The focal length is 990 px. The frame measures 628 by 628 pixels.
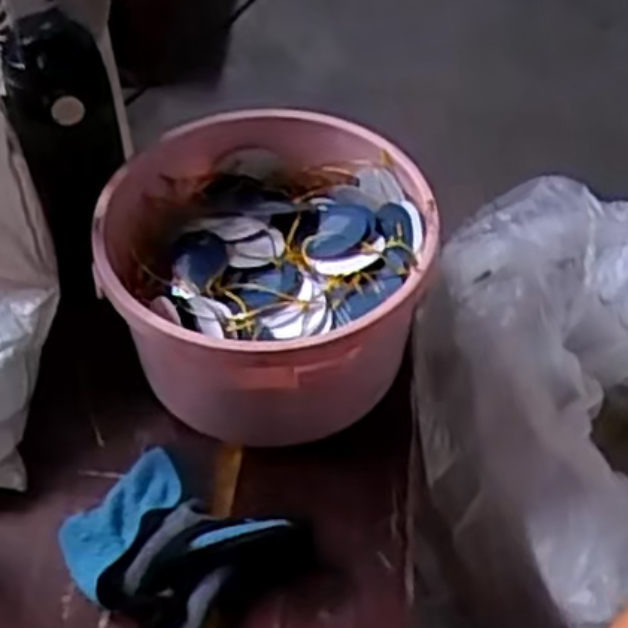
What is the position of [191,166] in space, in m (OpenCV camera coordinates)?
(-0.091, -0.109, 0.742)

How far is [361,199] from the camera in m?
0.721

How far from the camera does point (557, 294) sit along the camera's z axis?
2.785 ft

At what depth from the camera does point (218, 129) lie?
2.415 ft

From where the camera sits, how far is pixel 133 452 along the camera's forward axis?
27.71 inches

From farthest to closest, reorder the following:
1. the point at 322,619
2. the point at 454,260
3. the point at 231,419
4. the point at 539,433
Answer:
the point at 454,260 > the point at 539,433 > the point at 231,419 > the point at 322,619

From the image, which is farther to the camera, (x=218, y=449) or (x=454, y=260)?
(x=454, y=260)

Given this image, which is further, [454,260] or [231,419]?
[454,260]

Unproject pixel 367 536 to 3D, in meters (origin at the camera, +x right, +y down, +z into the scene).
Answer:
(0.035, 0.147, 0.642)

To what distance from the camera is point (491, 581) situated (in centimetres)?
78.1

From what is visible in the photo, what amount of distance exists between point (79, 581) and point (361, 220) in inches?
12.01

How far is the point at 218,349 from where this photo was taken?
0.584 meters

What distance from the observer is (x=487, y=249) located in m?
0.841

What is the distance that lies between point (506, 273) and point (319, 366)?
0.906 ft

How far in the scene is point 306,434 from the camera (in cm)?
69.3

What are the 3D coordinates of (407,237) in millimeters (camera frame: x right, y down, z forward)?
(63, -50, 664)

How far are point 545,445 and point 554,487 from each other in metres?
0.032

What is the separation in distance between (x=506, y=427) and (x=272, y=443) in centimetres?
18.7

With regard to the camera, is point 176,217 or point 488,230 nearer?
point 176,217

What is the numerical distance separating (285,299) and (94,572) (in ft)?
0.694

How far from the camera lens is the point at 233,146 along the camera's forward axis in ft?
2.442

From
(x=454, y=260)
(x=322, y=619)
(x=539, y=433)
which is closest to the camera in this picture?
(x=322, y=619)
